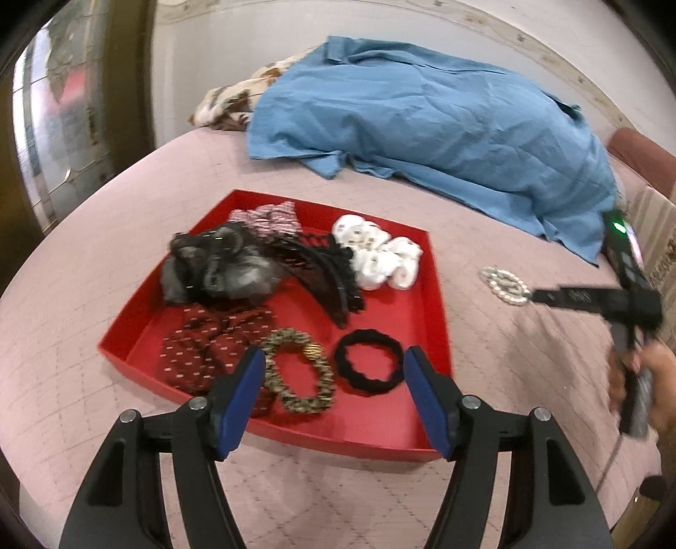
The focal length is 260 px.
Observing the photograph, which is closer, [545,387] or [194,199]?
[545,387]

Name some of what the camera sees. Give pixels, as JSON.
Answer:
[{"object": "black hair tie", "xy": [369, 362]}]

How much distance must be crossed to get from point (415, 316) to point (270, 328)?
132 mm

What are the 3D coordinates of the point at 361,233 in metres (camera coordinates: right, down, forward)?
(0.026, -0.050, 0.256)

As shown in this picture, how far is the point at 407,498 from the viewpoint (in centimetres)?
11.8

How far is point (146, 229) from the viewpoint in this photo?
265 millimetres

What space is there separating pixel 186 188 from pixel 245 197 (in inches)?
6.09

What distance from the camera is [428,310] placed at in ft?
0.730

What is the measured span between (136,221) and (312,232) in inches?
9.89

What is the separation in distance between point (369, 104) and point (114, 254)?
19.88 inches

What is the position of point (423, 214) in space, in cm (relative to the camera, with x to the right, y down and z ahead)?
(14.2, -11.2, 39.1)

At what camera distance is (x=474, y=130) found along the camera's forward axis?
408 millimetres

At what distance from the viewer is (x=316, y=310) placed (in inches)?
8.49

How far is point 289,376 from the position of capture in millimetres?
170

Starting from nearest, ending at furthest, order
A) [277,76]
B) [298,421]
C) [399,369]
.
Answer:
[298,421] → [399,369] → [277,76]

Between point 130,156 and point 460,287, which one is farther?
point 130,156

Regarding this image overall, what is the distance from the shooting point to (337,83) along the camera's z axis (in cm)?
48.0

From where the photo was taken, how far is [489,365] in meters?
0.206
